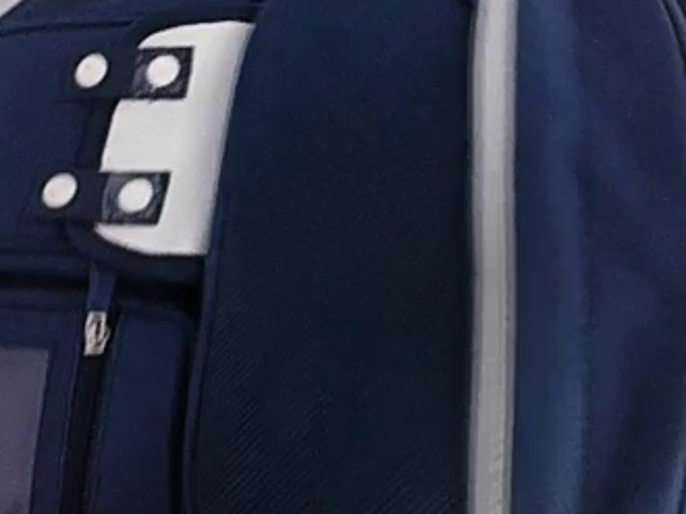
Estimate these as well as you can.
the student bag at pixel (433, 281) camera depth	0.210 meters
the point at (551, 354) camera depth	0.189 meters
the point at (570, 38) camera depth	0.224 meters
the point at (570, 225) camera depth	0.199 meters
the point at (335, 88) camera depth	0.253 meters
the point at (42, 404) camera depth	0.254 meters
